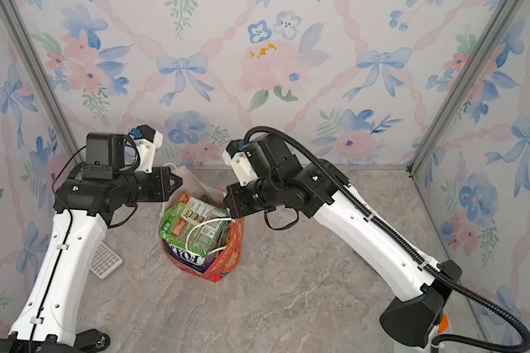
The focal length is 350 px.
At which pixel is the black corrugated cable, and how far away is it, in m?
(342, 175), 0.535 m
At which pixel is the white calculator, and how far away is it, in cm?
(106, 261), 98.2 cm
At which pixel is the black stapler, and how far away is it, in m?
(92, 341), 0.806 m
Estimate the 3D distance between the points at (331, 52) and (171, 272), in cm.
75.2
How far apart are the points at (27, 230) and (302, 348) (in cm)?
78.0
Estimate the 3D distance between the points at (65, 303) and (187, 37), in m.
0.752
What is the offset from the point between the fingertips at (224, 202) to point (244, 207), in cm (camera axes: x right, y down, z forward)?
3.8, 0.9, -9.5
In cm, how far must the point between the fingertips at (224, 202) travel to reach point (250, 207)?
10.7
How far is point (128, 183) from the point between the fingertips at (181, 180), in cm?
15.6
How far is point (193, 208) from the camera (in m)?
0.788
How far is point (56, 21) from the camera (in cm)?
88.9
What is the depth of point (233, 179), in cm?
119.6
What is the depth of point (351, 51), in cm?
95.0
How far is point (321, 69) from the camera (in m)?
0.989
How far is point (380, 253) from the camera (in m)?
0.492
